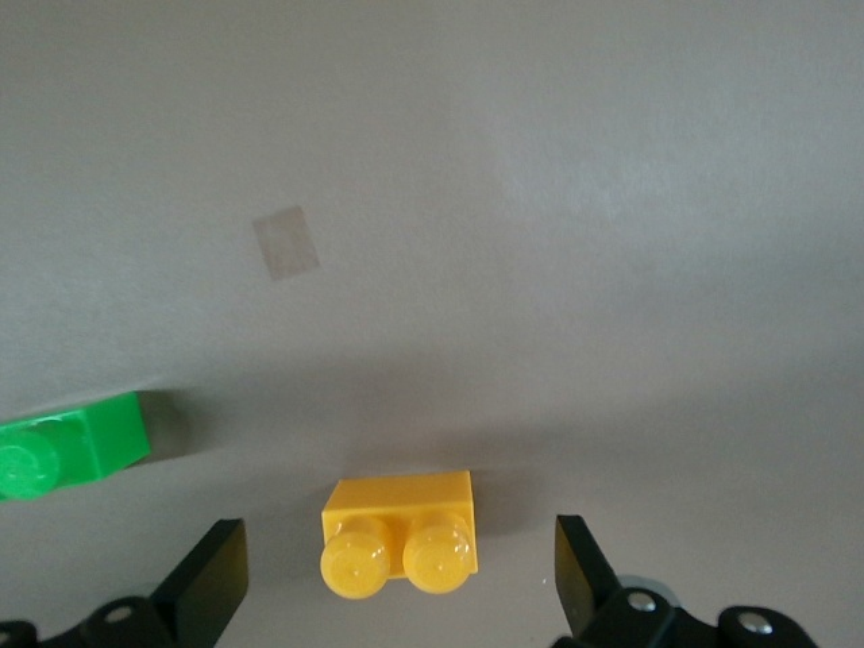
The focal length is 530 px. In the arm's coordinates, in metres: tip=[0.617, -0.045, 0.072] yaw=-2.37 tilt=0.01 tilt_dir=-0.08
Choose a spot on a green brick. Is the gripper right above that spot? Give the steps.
Green brick: at (70, 446)
Going straight down, the gripper lands at: (416, 448)
Error right in the image ≈ -0.133 m
Error up in the image ≈ 0.017 m
Image right, in the arm's axes = (cos(yaw), sin(yaw)) = (cos(-2.37), sin(-2.37)) = (-0.717, -0.697)
Image up, in the arm's axes = (-sin(yaw), cos(yaw)) = (0.697, -0.717)
Move = error right · image right + error up · image up = -0.133 · (-0.717, -0.697) + 0.017 · (0.697, -0.717) = (0.107, 0.081) m
Goal = tip + move = (0.617, -0.045) + (0.107, 0.081) = (0.724, 0.036) m
Length of the move = √(0.107² + 0.081²) = 0.134 m
Lined up (within 0.02 m)? 0.134 ≥ 0.02, so no
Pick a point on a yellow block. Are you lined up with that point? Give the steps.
Yellow block: at (400, 537)
Going straight down, the gripper lands at: (416, 448)
Error right in the image ≈ -0.006 m
Error up in the image ≈ -0.026 m
Image right, in the arm's axes = (cos(yaw), sin(yaw)) = (cos(-2.37), sin(-2.37)) = (-0.717, -0.697)
Image up, in the arm's axes = (-sin(yaw), cos(yaw)) = (0.697, -0.717)
Move = error right · image right + error up · image up = -0.006 · (-0.717, -0.697) + (-0.026) · (0.697, -0.717) = (-0.014, 0.023) m
Goal = tip + move = (0.617, -0.045) + (-0.014, 0.023) = (0.603, -0.022) m
Length of the move = √((-0.014)² + 0.023²) = 0.027 m
Lined up (within 0.02 m)? 0.027 ≥ 0.02, so no
